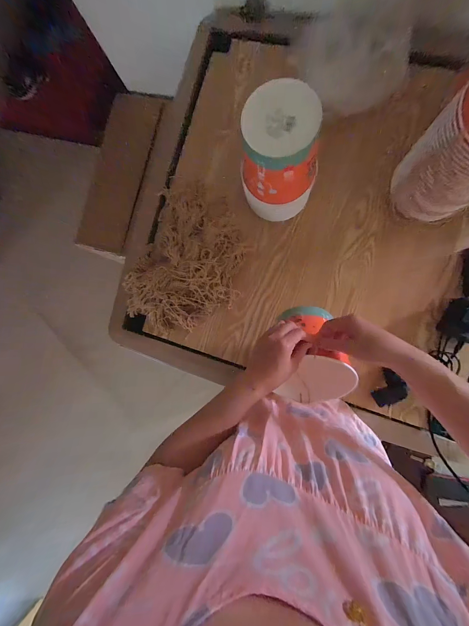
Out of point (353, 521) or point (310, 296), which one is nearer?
point (353, 521)

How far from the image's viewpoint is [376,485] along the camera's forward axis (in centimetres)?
26.8

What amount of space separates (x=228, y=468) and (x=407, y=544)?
6.90 inches

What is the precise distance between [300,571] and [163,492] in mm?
157

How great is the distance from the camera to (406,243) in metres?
0.564

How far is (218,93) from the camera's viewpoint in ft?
2.136

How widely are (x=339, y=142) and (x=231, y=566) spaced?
32.04 inches

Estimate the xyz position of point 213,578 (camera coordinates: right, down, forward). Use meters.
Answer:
(-0.016, 0.204, 0.189)

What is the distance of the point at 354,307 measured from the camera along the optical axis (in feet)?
1.864

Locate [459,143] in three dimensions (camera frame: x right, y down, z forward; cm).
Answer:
(34.2, -25.8, 37.4)

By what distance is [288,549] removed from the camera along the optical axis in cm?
21.1

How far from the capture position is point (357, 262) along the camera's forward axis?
22.60 inches

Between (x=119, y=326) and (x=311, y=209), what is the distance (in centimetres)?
59.9

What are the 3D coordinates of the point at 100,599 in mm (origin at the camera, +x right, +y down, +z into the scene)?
(-94, 202, 173)

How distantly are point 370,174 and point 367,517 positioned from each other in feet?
2.233

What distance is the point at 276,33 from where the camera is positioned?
0.591 metres

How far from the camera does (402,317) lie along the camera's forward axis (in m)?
0.557

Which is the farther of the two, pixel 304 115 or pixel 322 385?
pixel 322 385

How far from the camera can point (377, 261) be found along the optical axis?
1.874 ft

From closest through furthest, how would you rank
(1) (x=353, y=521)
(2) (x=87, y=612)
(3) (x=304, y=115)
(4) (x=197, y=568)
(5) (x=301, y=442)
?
1. (2) (x=87, y=612)
2. (4) (x=197, y=568)
3. (1) (x=353, y=521)
4. (5) (x=301, y=442)
5. (3) (x=304, y=115)

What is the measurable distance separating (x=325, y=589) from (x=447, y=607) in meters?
0.090

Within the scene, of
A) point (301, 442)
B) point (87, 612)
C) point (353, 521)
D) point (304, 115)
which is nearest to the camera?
point (87, 612)

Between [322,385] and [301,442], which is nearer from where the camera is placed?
[301,442]
